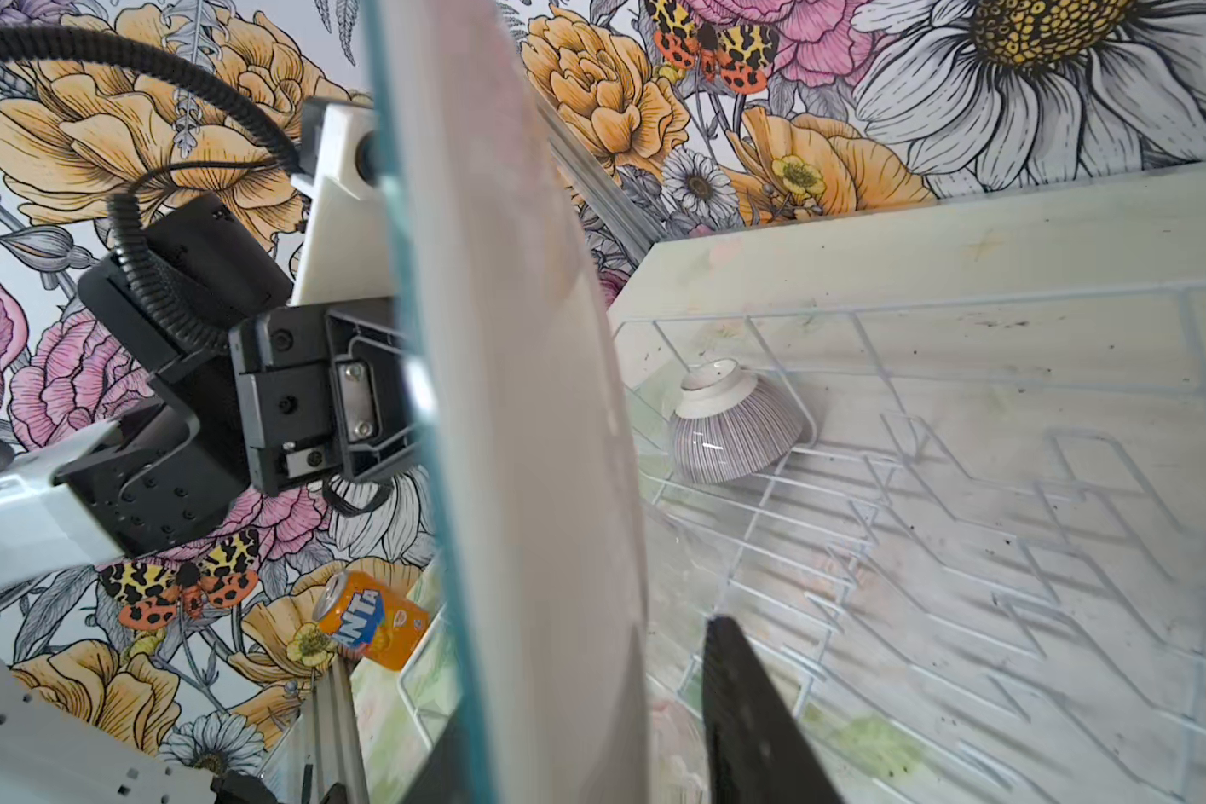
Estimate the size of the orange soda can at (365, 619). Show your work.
Actual size ≈ 11.2 cm
Opposite edges: (324, 593), (413, 649)
Apparent size = √((413 - 324)² + (649 - 593)²) = 105 px
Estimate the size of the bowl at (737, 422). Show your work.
Actual size ≈ 9.5 cm
Opposite edges: (670, 438), (789, 398)
Apparent size = √((789 - 670)² + (438 - 398)²) = 126 px
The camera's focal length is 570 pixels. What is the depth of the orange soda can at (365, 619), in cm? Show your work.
Depth = focal length · actual size / apparent size = 570 · 11.2 / 105 = 60.8 cm
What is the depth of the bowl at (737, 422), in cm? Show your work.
Depth = focal length · actual size / apparent size = 570 · 9.5 / 126 = 43.0 cm
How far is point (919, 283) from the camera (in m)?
0.475
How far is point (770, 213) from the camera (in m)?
0.737
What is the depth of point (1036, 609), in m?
0.285
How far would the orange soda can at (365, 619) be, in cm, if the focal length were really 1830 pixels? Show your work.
Depth = focal length · actual size / apparent size = 1830 · 11.2 / 105 = 195.2 cm
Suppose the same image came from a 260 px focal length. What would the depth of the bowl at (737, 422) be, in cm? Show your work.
Depth = focal length · actual size / apparent size = 260 · 9.5 / 126 = 19.6 cm
